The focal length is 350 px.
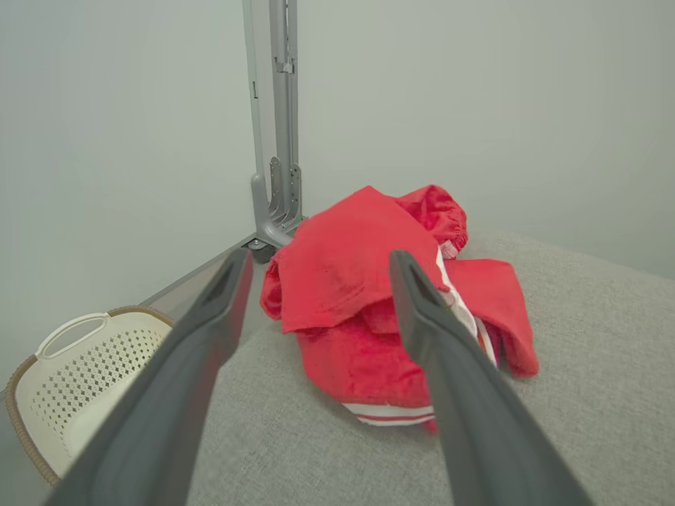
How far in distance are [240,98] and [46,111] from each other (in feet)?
1.303

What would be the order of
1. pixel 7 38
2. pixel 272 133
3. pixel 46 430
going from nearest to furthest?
pixel 7 38, pixel 46 430, pixel 272 133

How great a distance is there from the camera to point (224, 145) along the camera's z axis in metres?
0.761

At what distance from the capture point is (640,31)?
0.496 metres

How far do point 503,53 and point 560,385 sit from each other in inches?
22.46

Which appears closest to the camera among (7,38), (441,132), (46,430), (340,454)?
(340,454)

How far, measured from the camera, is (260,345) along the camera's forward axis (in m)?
0.282

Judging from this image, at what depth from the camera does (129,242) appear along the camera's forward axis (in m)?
0.633

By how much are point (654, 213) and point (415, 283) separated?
28.59 inches

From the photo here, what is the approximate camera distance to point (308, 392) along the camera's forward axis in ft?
0.815

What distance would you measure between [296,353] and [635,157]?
2.112 feet

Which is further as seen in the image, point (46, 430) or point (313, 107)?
point (313, 107)

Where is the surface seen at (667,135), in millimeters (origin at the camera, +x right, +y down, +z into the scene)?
(510, -181, 541)

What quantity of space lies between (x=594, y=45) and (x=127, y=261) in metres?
0.882

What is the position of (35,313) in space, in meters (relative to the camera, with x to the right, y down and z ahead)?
(-0.497, 0.101, 0.522)

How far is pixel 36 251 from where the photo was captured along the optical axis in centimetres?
49.6

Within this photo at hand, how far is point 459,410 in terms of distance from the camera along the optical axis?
2.54 inches

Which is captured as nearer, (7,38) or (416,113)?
(7,38)

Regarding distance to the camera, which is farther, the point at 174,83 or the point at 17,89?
the point at 174,83

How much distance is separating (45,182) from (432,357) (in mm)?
622

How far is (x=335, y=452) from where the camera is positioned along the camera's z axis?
8.55 inches

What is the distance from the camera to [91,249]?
57.2 centimetres

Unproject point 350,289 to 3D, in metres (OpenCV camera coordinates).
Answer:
(0.009, 0.023, 0.226)
